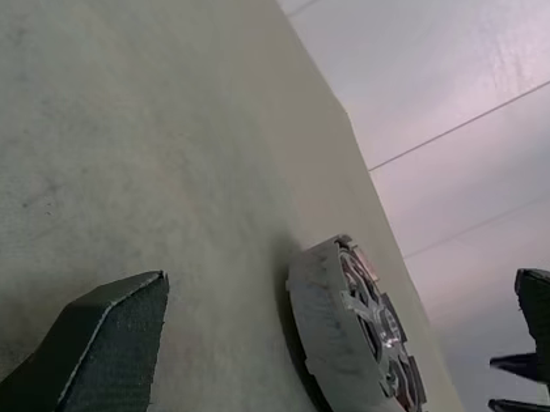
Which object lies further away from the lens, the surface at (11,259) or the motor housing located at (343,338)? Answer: the motor housing located at (343,338)
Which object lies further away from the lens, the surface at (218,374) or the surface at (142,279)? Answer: the surface at (218,374)
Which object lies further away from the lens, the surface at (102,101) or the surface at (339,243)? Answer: the surface at (339,243)
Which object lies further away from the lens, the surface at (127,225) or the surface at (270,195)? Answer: the surface at (270,195)
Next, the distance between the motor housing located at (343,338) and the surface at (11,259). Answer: 128 mm
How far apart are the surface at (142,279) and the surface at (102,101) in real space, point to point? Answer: 81 mm
